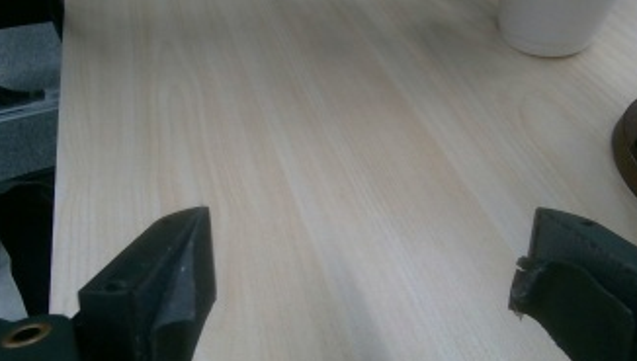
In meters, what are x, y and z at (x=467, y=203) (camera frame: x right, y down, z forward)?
(0.070, 0.011, 0.198)

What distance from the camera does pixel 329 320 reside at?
0.541ft

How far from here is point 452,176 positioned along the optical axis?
8.21 inches

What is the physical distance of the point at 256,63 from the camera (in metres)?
0.269

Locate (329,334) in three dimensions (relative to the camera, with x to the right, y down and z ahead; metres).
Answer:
(0.004, 0.060, 0.161)

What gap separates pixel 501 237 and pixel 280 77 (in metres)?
0.155

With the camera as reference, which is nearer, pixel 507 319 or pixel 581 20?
pixel 507 319

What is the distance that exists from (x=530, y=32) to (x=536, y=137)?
0.252 ft

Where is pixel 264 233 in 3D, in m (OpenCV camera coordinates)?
(-0.024, 0.024, 0.192)

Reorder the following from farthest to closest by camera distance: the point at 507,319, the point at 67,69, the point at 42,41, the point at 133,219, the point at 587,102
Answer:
the point at 42,41 > the point at 67,69 > the point at 587,102 > the point at 133,219 > the point at 507,319

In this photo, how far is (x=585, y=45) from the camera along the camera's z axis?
10.47 inches

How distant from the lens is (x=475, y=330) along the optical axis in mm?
160

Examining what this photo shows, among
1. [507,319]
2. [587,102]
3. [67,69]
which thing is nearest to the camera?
[507,319]

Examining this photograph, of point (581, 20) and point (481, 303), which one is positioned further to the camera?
point (581, 20)

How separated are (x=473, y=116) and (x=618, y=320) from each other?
18.1cm

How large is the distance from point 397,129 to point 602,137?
109 millimetres

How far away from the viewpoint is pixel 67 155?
0.226 m

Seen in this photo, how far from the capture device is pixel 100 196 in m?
0.208

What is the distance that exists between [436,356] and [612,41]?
248 millimetres

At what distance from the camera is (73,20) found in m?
0.305

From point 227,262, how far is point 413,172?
99 millimetres

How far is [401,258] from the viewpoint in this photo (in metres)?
0.181
